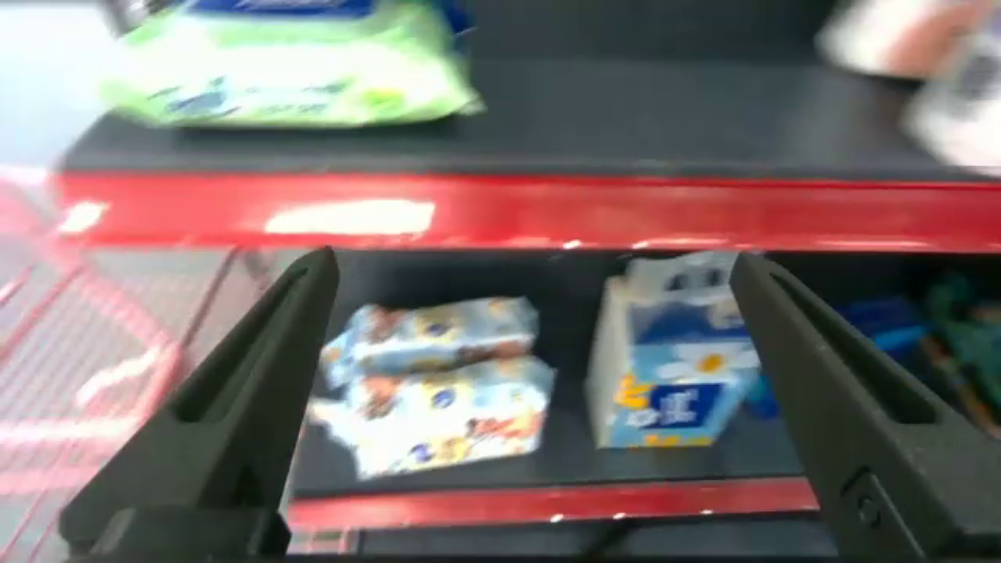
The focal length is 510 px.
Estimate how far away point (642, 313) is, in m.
0.490
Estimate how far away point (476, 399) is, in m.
0.539
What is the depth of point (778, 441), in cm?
62.7
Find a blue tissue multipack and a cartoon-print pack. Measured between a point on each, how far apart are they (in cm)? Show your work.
Blue tissue multipack: pixel (673, 376), depth ≈ 50.5 cm
Cartoon-print pack: pixel (426, 421), depth ≈ 52.5 cm
Gap across the image ≈ 25.2 cm
Depth gap = 52.5 - 50.5 = 2.0 cm
Straight-line distance = √(gap across the image² + depth gap²) = √(25.2² + 2.0²) = 25.3 cm
